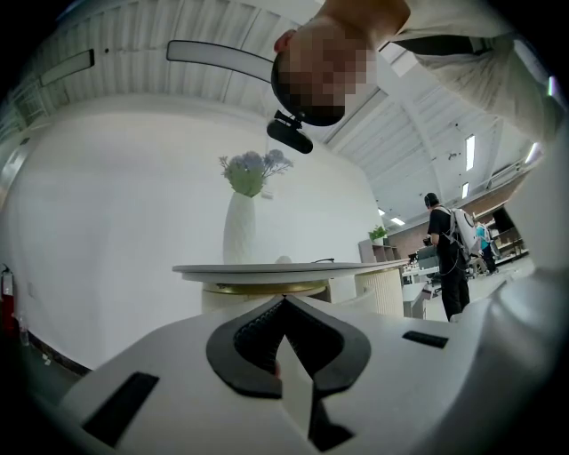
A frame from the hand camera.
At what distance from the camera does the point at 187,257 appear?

around 0.600 meters

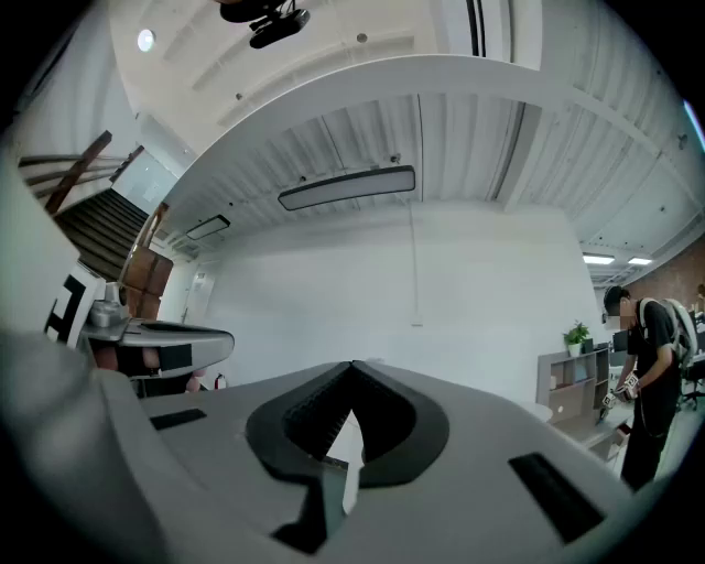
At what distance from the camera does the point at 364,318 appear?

around 1.385 meters

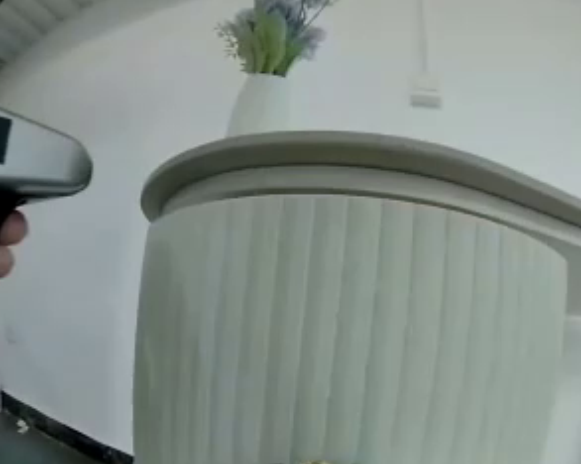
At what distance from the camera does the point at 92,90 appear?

around 1.371 meters

